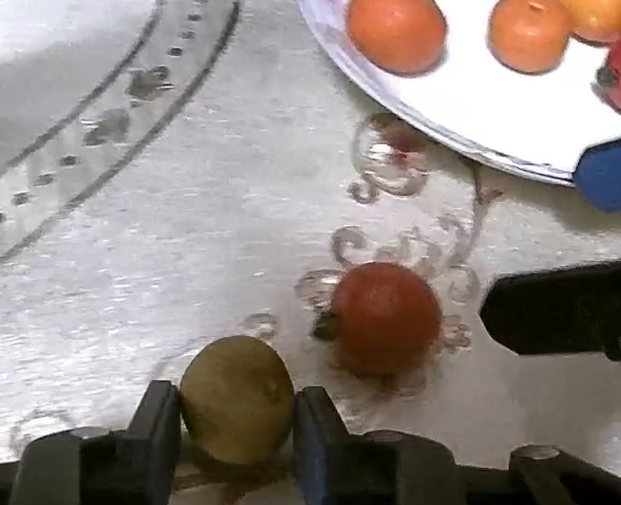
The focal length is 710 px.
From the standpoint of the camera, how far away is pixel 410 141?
23.4cm

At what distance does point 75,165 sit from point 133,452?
0.137 meters

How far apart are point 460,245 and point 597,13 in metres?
0.111

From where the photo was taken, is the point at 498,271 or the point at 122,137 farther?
the point at 122,137

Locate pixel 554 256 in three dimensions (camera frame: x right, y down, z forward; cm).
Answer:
(7.6, 0.2, 21.0)

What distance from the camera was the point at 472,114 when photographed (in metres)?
0.231

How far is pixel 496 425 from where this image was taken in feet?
0.589

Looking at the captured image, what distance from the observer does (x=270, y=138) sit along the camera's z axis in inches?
9.12

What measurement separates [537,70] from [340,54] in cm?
8.0

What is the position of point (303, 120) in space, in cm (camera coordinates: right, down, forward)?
(-0.2, -4.5, 23.7)

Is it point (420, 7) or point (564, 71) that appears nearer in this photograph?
point (420, 7)

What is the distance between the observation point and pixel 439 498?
0.085 meters

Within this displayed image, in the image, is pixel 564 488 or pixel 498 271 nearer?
pixel 564 488

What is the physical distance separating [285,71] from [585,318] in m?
0.157

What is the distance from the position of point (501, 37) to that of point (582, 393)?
0.410 ft

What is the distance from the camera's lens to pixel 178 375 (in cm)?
18.2

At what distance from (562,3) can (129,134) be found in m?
0.161

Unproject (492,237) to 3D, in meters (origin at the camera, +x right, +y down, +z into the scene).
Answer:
(0.056, -0.004, 0.213)

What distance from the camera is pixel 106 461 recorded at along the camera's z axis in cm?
10.3

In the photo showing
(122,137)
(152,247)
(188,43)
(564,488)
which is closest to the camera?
(564,488)

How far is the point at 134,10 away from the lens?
26.1cm

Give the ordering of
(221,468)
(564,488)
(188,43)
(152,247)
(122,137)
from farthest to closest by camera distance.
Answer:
1. (188,43)
2. (122,137)
3. (152,247)
4. (221,468)
5. (564,488)

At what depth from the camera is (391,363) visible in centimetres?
17.4
